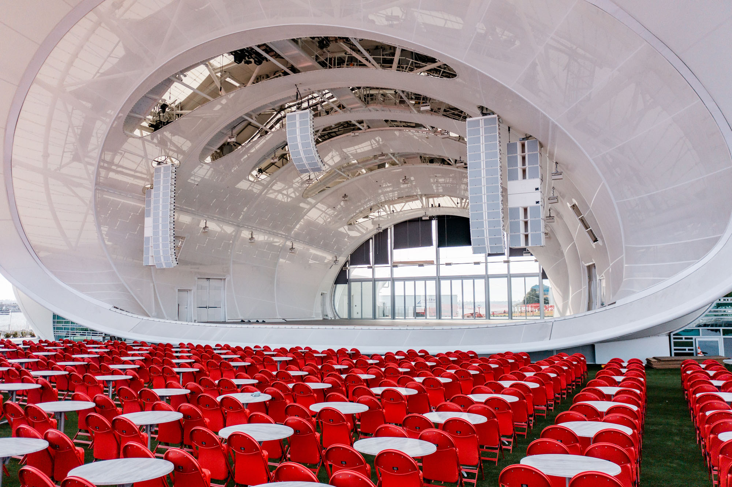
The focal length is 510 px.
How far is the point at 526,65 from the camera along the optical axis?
469 inches

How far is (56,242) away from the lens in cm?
1928

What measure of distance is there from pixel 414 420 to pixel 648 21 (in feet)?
28.8

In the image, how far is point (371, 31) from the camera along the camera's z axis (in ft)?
42.5

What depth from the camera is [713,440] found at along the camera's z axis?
4.84m

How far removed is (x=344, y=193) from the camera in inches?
1267

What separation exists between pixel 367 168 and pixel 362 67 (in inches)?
575

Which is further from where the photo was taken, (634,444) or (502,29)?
(502,29)

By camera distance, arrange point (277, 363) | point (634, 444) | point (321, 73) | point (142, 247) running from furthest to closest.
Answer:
1. point (142, 247)
2. point (321, 73)
3. point (277, 363)
4. point (634, 444)

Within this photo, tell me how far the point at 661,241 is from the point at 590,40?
17.9ft

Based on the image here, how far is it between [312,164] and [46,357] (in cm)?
912

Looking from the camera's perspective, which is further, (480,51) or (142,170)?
(142,170)

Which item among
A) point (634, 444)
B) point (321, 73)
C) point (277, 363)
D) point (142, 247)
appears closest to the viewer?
point (634, 444)

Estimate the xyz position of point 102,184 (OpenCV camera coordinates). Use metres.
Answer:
(-10.24, -2.31, 19.80)

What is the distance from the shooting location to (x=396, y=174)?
31.0 meters

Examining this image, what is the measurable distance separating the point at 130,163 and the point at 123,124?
5.83 ft

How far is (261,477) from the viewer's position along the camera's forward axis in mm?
4215

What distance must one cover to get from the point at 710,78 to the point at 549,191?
912 centimetres

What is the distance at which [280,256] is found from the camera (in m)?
31.8

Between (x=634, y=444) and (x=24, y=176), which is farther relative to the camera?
(x=24, y=176)

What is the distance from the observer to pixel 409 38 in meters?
12.7

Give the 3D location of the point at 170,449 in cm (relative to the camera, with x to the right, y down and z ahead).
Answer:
(-150, 158, 389)

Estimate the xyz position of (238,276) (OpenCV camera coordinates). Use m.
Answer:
(-7.19, 1.84, 28.61)
